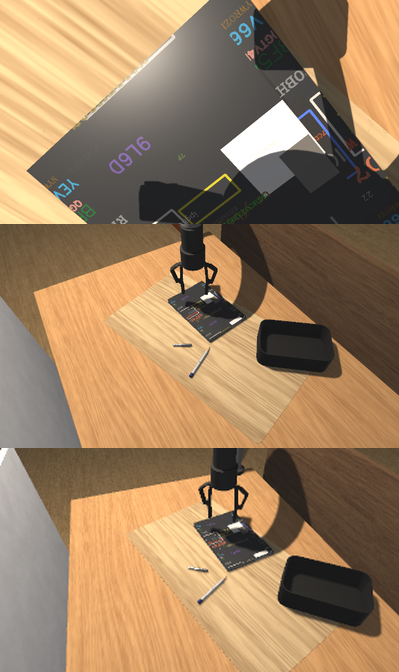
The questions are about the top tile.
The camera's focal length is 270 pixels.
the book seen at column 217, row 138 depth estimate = 167 mm.
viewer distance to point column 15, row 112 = 178 mm.
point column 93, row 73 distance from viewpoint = 172 mm.
